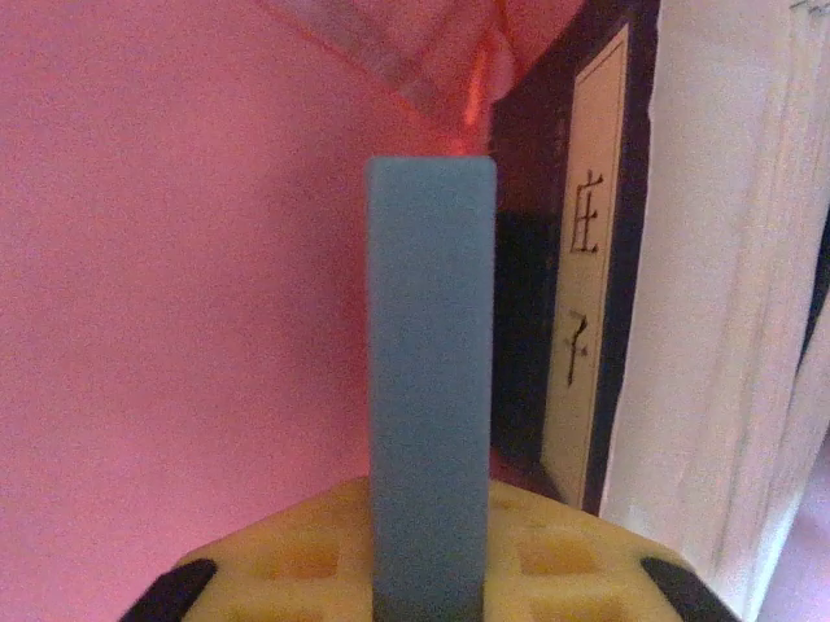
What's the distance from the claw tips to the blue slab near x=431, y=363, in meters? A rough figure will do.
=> 0.05
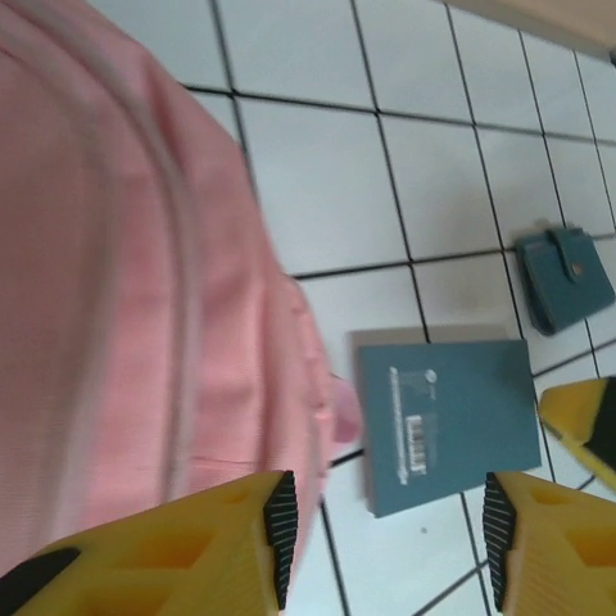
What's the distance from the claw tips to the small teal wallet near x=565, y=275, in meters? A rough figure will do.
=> 0.36
